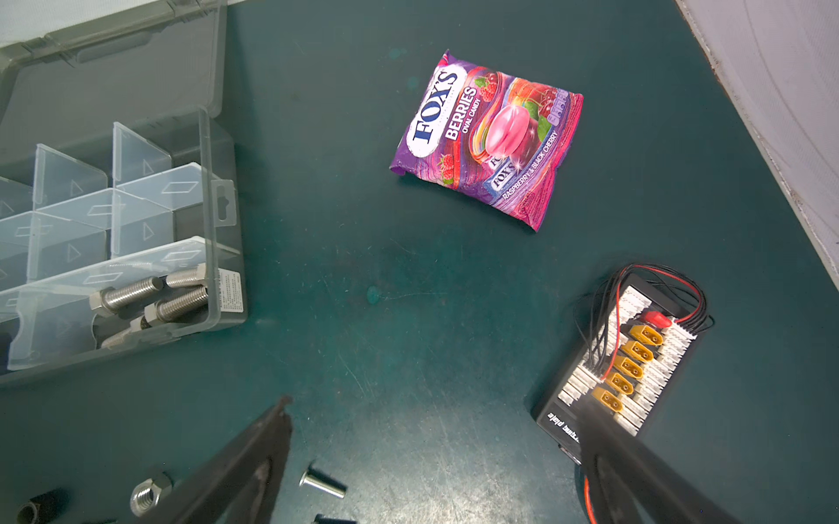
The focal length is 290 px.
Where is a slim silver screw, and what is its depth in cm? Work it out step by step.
Pixel: (307, 479)
Edges: (301, 477), (345, 491)
Span in pixels = sqrt((345 - 301)**2 + (491 - 477)**2) = 46 px
Actual span ~ 3.8 cm
Depth = focal length * actual span / span in pixels = 290 * 3.8 / 46 = 24.0 cm
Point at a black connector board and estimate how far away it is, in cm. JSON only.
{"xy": [555, 413], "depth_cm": 22.4}
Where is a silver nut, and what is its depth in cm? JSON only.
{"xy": [97, 306], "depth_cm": 26.2}
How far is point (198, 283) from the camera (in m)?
0.272
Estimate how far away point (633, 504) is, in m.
0.076
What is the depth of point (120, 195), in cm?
25.4
